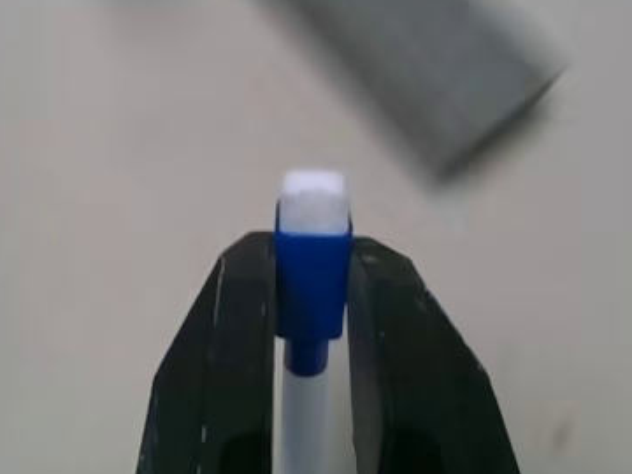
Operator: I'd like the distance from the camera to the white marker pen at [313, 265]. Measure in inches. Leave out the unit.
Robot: 4.8
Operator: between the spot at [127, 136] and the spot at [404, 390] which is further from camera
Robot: spot at [127, 136]
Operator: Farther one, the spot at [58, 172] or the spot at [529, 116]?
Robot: spot at [529, 116]
